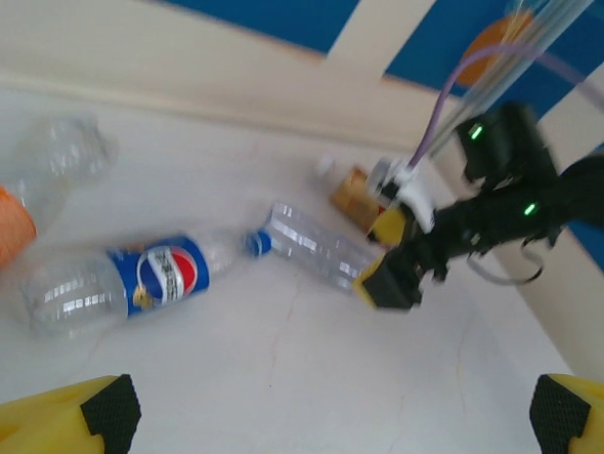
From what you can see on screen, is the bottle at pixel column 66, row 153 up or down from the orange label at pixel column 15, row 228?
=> up
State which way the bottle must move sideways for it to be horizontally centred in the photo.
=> right
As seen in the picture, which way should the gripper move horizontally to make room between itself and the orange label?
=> right
